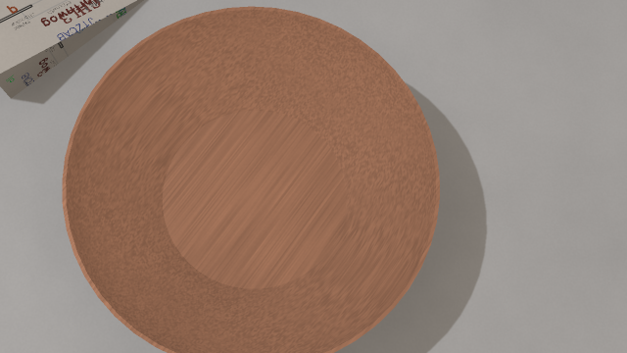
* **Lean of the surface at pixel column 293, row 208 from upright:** 90°
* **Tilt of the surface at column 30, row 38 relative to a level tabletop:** 16°
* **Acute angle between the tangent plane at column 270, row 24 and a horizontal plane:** 53°
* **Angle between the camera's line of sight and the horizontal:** 75°
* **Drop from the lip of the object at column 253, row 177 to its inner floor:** 2.5 centimeters
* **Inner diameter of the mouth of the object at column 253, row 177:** 11.3 centimeters
